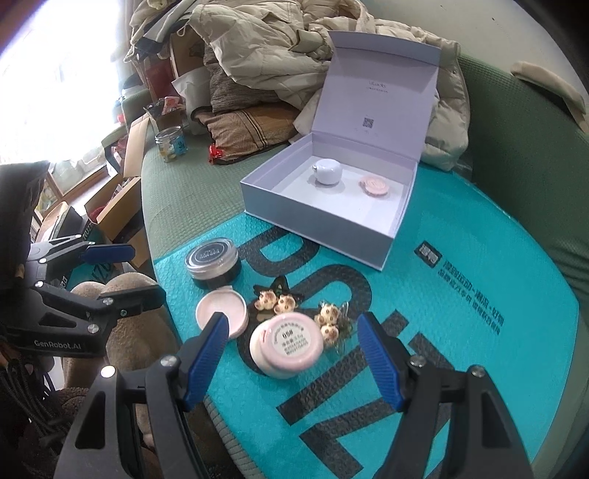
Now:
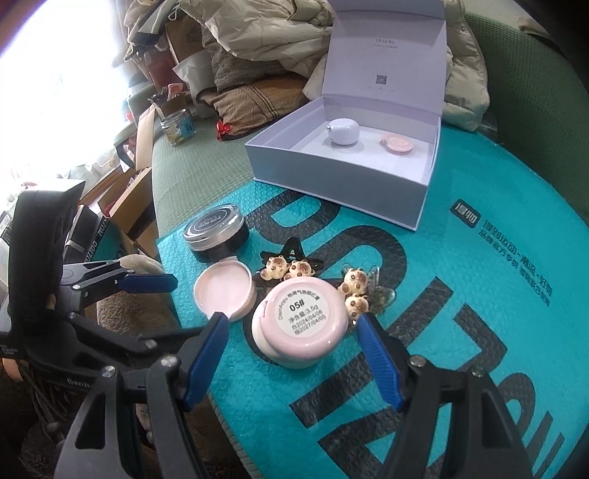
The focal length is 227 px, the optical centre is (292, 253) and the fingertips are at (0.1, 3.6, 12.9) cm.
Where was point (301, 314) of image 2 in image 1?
[290, 340]
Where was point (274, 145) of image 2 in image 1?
[266, 186]
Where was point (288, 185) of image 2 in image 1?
[275, 222]
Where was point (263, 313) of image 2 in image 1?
[262, 338]
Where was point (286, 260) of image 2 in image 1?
[275, 294]
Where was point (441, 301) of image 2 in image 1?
[398, 329]
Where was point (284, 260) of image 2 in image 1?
[273, 294]
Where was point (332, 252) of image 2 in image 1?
[311, 286]
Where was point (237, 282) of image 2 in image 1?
[233, 308]
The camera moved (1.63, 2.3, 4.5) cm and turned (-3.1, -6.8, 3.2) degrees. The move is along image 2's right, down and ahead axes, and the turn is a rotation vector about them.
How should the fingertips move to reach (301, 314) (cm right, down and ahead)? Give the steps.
In image 1: (290, 340)
Lens distortion: small
Corrected for the turn = (290, 340) rotated by (3.1, 6.8, -3.2) degrees = (321, 326)
Disparity in x = 321 - 301 = 20 px
Pixels from centre = 321 - 292 = 29 px
Depth = (focal length * move right - pixels from centre * move ahead) / disparity = (227 * 1.63 - 29 * 4.5) / 20 = (370.01 - 130.5) / 20 = 239.51 / 20 = 12.0 cm
Right of the camera = (x - centre x) * depth / focal length = (301 - 292) * 12.0 / 227 = 0.5 cm
Down from the camera = (y - centre y) * depth / focal length = (314 - 253) * 12.0 / 227 = 3.2 cm
Offset = (right, down, depth) - fingertips = (0.5, 3.2, 12.0) - (0.1, 3.6, 12.9) = (0.4, -0.4, -0.9) cm
If I closed now, would that point be between the fingertips? yes
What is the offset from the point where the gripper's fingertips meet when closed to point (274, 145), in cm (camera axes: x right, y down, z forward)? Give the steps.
In image 1: (266, 186)
Lens distortion: too large to triangulate
Depth: about 29.8 cm
Right of the camera: about -2.6 cm
Down from the camera: about -15.5 cm
Offset = (right, down, depth) - fingertips = (-2.6, -15.5, 29.8) - (0.1, 3.6, 12.9) = (-2.7, -19.1, 16.9) cm
If I closed now, would that point be between the fingertips? no
